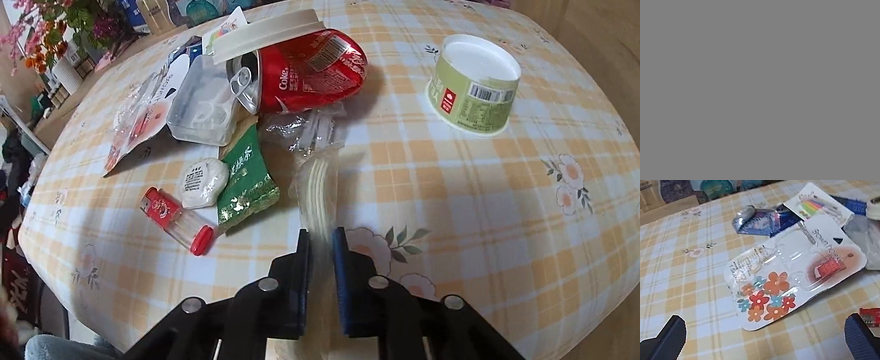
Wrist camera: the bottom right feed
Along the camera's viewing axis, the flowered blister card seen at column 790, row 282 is 0.25 meters out.
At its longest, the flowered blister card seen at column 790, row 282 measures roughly 0.16 meters.
